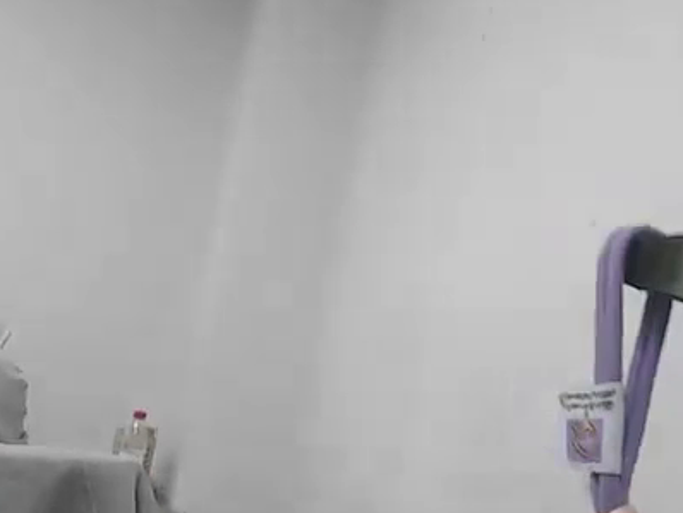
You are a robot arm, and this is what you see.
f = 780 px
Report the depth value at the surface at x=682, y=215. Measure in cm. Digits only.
101
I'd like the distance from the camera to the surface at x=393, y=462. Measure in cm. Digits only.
148
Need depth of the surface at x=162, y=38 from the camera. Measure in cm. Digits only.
222
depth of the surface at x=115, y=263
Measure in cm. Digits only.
211
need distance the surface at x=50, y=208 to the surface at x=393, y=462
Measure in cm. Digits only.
119
